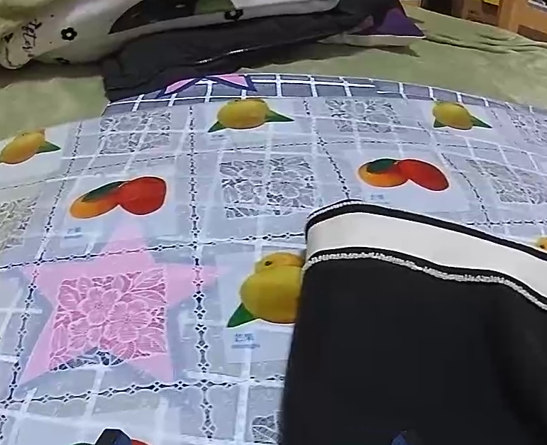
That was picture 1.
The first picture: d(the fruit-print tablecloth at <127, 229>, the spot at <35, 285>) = 8.3 centimetres
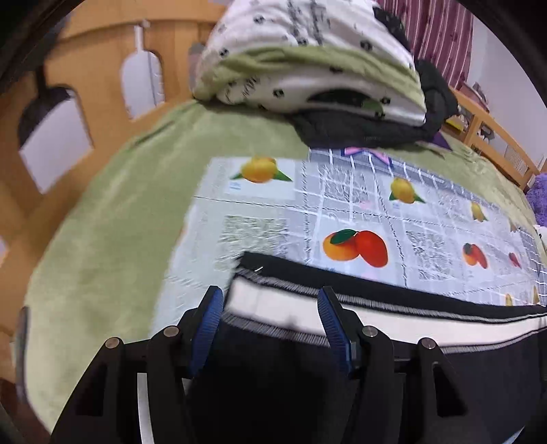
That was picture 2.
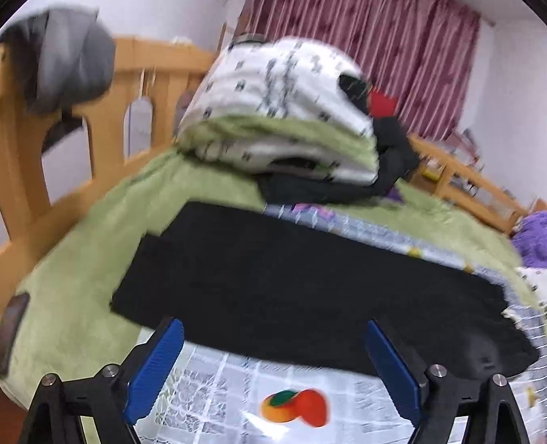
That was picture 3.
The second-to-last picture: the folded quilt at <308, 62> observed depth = 32.0 centimetres
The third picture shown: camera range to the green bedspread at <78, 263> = 30.9 centimetres
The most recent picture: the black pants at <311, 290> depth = 37.9 centimetres
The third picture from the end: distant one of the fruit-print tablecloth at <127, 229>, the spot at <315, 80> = the spot at <315, 80>
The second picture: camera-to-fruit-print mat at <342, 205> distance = 27.1 centimetres
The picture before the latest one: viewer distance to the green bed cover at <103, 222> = 22.3 centimetres
